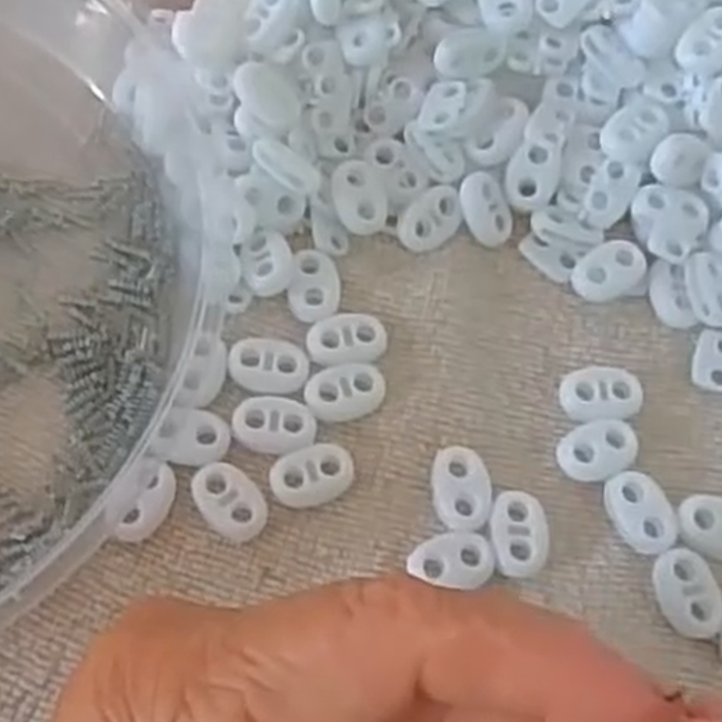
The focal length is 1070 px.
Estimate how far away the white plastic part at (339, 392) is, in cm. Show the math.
Edge pixels: (302, 392), (386, 392)
Real span ≈ 2.2 cm
Span in the image = 386 − 302 = 84 px
Depth = focal length × real span / span in the image = 1070 × 2.2 / 84 = 28.0 cm
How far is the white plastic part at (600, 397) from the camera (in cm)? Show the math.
Edge pixels: (558, 395), (642, 390)
Real span ≈ 2.3 cm
Span in the image = √((642 − 558)² + (395 − 390)²) = 84 px
Depth = focal length × real span / span in the image = 1070 × 2.3 / 84 = 29.3 cm
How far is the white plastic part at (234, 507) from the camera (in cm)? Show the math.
Edge pixels: (203, 466), (253, 538)
Real span ≈ 2.2 cm
Span in the image = √((253 − 203)² + (538 − 466)²) = 88 px
Depth = focal length × real span / span in the image = 1070 × 2.2 / 88 = 26.8 cm
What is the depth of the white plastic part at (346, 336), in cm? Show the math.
Edge pixels: (305, 342), (387, 335)
Real span ≈ 2.3 cm
Span in the image = √((387 − 305)² + (342 − 335)²) = 82 px
Depth = focal length × real span / span in the image = 1070 × 2.3 / 82 = 30.0 cm
